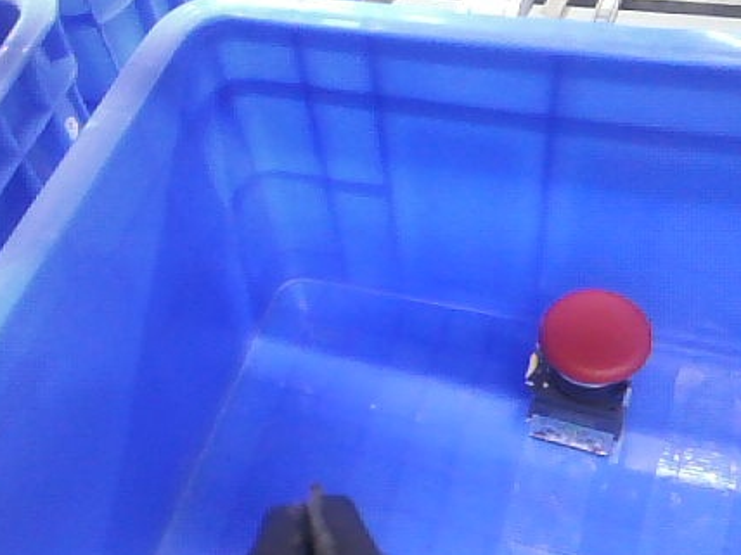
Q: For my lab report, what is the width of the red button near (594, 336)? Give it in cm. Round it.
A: Looks like 4 cm.
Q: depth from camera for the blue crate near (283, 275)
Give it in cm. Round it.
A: I'd say 41 cm.
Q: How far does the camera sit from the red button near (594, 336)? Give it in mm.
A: It's 293 mm away.
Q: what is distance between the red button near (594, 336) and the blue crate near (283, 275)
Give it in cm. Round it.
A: Close to 16 cm.
